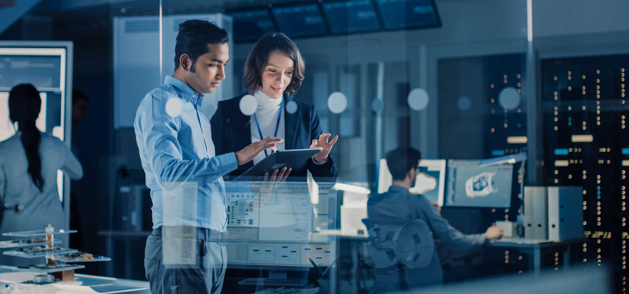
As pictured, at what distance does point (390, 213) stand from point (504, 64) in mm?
1577

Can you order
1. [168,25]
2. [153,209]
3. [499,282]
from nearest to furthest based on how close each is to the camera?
[153,209], [168,25], [499,282]

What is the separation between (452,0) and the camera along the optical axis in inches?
165

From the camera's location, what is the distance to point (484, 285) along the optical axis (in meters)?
3.43

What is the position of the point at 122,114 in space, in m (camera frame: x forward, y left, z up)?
(4.03, 1.39, 0.24)

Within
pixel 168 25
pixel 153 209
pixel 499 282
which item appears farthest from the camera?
pixel 499 282

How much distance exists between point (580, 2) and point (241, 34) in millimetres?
2001

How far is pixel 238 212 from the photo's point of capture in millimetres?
2496

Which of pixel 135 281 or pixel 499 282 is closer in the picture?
pixel 135 281

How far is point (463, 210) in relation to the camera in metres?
3.35

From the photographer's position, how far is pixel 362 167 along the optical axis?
3.18m

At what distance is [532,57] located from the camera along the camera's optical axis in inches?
142

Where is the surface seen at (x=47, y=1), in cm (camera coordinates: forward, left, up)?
(588, 281, 153)

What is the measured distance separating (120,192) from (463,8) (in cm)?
321

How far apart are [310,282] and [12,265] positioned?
1972mm

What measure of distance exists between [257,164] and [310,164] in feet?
0.81

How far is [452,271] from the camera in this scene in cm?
341

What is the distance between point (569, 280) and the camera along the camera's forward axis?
10.5 ft

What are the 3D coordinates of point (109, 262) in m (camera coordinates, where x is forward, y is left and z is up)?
(5.45, 2.00, -1.13)

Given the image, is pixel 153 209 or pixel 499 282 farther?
pixel 499 282

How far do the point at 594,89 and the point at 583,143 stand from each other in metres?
0.32

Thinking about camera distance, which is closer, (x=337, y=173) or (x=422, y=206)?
(x=337, y=173)

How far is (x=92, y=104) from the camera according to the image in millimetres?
6543
